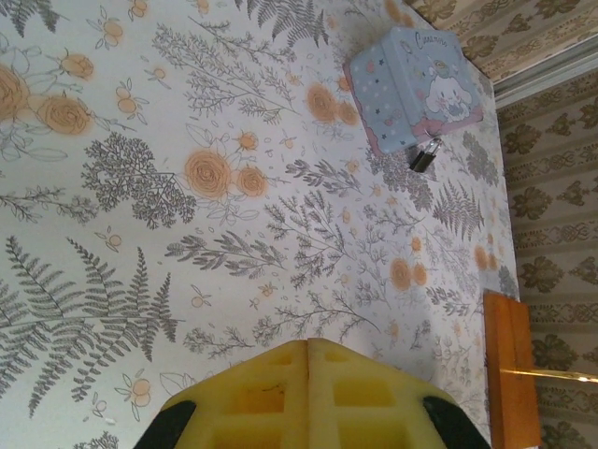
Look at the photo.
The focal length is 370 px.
Which is closest to the camera between the point at (153, 184) and the point at (501, 382)?
A: the point at (501, 382)
B: the point at (153, 184)
=> B
From the point at (387, 405), how far is the point at (238, 239)?
A: 25.3 cm
B: 15.2 cm
=> A
Estimate how far from the lens the point at (31, 422) is.
A: 61.3 cm
B: 20.3 cm
C: 35.3 cm
D: 106.5 cm
=> B
camera to the point at (113, 242) longer than camera to the point at (379, 171)?
A: No
B: Yes
=> A
